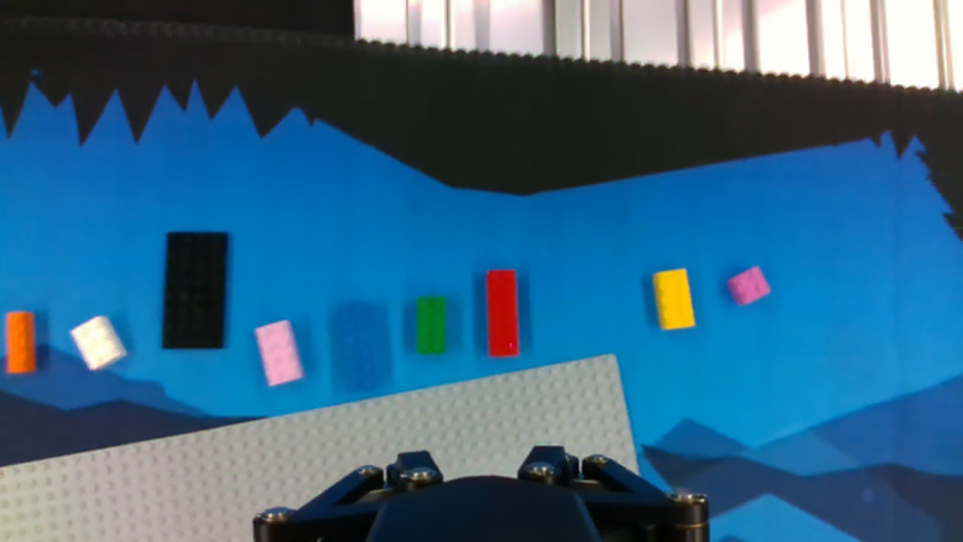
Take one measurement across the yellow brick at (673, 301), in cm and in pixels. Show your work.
Actual span ≈ 3.1 cm
Edge pixels: (669, 272), (678, 328)
Apparent span = √((678 - 669)² + (328 - 272)²) = 57 px
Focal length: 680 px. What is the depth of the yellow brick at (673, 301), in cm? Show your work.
Depth = focal length · actual span / apparent span = 680 · 3.1 / 57 = 37.0 cm
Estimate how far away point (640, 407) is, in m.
0.367
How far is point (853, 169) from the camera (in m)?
0.382
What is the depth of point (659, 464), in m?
0.364
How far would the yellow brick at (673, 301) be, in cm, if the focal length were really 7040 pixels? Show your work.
Depth = focal length · actual span / apparent span = 7040 · 3.1 / 57 = 382.9 cm
